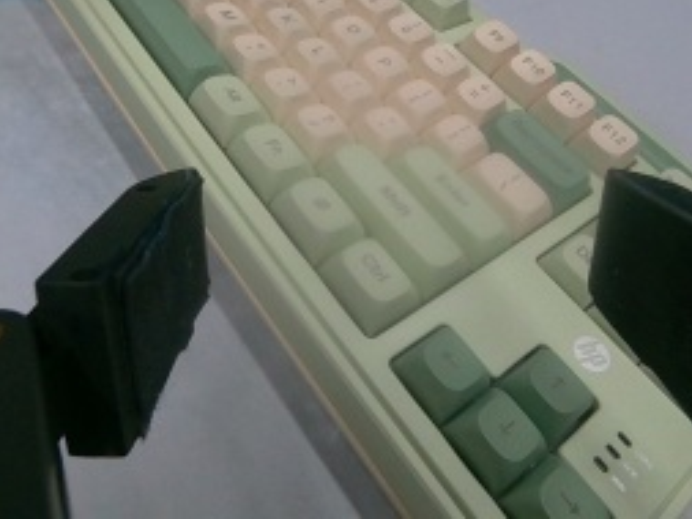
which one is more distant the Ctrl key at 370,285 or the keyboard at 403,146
keyboard
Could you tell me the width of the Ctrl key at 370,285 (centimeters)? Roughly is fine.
2
